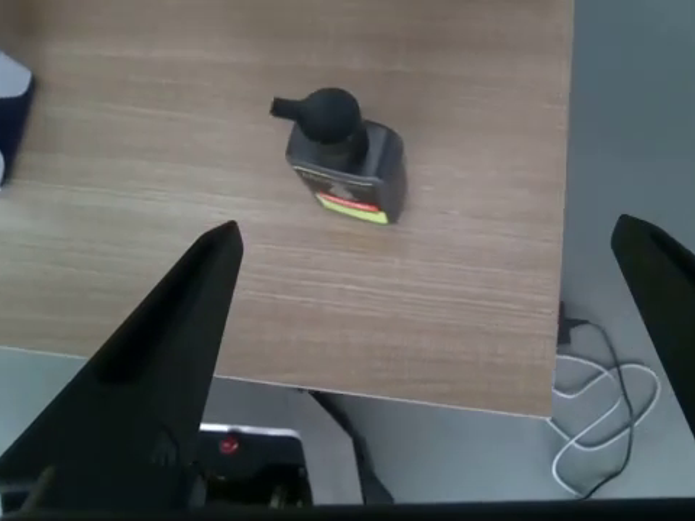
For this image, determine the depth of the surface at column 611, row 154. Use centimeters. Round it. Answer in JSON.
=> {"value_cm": 101}
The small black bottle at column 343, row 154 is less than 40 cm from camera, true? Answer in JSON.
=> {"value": true}
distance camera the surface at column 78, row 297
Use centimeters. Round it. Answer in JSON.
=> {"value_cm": 38}
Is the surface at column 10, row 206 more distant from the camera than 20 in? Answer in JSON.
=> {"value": false}
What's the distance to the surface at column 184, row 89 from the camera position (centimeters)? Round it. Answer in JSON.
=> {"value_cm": 40}
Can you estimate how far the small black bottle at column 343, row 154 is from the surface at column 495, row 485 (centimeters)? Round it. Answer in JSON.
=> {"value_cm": 93}
